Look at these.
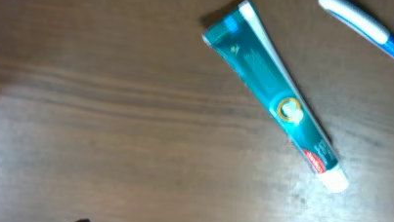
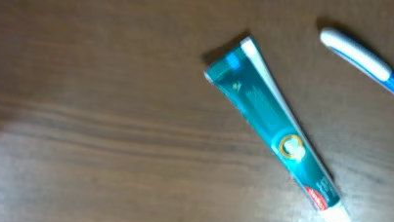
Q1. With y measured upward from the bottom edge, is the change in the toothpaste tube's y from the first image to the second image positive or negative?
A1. Negative.

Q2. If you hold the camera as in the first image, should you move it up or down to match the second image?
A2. Up.

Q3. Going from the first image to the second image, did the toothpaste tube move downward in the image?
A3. Yes.

